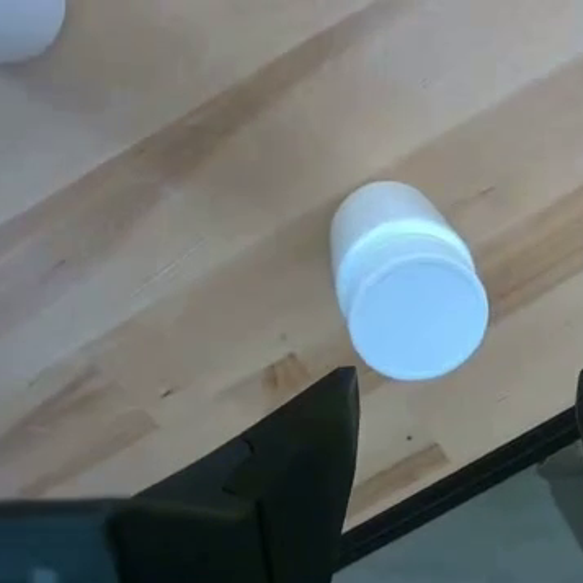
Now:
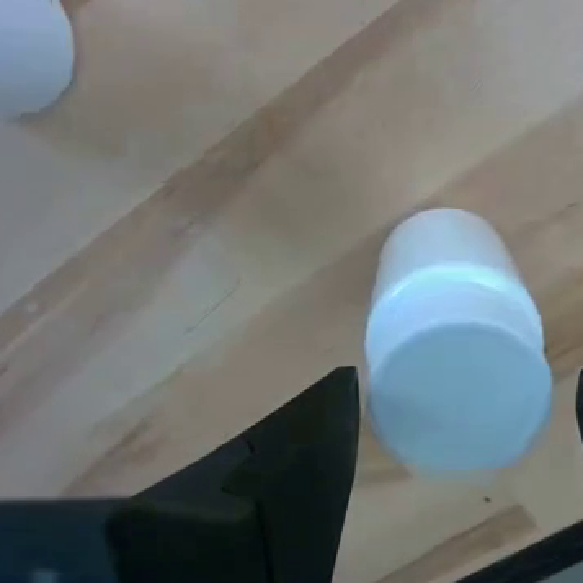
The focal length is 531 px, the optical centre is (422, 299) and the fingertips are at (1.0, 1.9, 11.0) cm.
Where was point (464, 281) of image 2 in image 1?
[422, 233]
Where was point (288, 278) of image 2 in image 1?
[248, 235]
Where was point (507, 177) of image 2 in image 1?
[442, 160]
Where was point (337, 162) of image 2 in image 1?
[300, 136]
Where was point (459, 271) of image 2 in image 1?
[417, 226]
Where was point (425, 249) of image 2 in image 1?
[383, 209]
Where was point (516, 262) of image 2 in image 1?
[453, 227]
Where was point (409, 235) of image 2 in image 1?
[364, 200]
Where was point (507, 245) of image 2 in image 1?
[442, 215]
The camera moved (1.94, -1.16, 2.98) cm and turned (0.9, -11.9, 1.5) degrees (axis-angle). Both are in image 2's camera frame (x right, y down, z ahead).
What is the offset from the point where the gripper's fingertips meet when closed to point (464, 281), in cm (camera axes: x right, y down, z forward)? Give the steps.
Match in image 1: (422, 233)
Lens distortion: small
With the camera's turn undone = (422, 233) rotated by (-0.9, 11.9, -1.5) degrees = (532, 239)
Parallax in x = 532 - 464 = 68 px
Pixels from centre = 532 - 422 = 110 px
Depth = (focal length × move right - pixels from centre × move ahead) / parallax = (531 × 1.94 - 110 × 2.98) / 68 = (1030.14 - 327.8) / 68 = 702.34 / 68 = 10.3 cm
Right of the camera = (x - centre x) × depth / focal length = (464 - 422) × 10.3 / 531 = 0.8 cm
Down from the camera = (y - centre y) × depth / focal length = (281 - 299) × 10.3 / 531 = -0.3 cm
From the fingertips = (right, down, depth) - fingertips = (0.8, -0.3, 10.3) - (1.0, 1.9, 11.0) = (-0.2, -2.2, -0.7) cm
Is that point where the fingertips would close? no
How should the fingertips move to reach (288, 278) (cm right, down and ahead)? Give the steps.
Match in image 1: (248, 235)
Lens distortion: small
With the camera's turn undone = (248, 235) rotated by (-0.9, 11.9, -1.5) degrees = (363, 249)
Parallax in x = 363 - 288 = 75 px
Pixels from centre = 363 - 422 = -59 px
Depth = (focal length × move right - pixels from centre × move ahead) / parallax = (531 × 1.94 - (-59) × 2.98) / 75 = (1030.14 - (-175.82)) / 75 = 1205.96 / 75 = 16.1 cm
Right of the camera = (x - centre x) × depth / focal length = (288 - 422) × 16.1 / 531 = -4.1 cm
Down from the camera = (y - centre y) × depth / focal length = (278 - 299) × 16.1 / 531 = -0.6 cm
From the fingertips = (right, down, depth) - fingertips = (-4.1, -0.6, 16.1) - (1.0, 1.9, 11.0) = (-5.1, -2.5, 5.1) cm
Is that point where the fingertips would close? no
